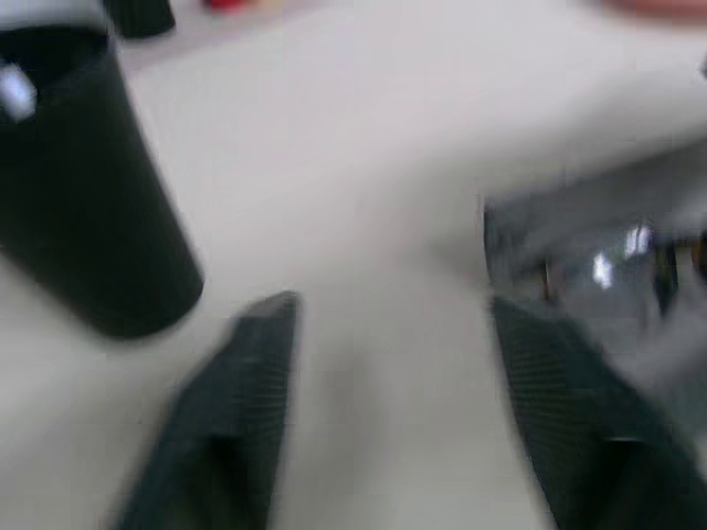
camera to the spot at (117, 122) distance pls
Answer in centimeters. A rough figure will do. about 14 cm
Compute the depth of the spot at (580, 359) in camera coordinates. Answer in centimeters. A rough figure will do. about 7 cm
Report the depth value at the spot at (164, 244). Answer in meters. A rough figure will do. about 0.18 m
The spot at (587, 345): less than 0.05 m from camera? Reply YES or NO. NO
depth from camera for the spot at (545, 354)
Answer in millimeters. about 76 mm
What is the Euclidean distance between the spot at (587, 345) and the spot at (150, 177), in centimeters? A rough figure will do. about 15 cm
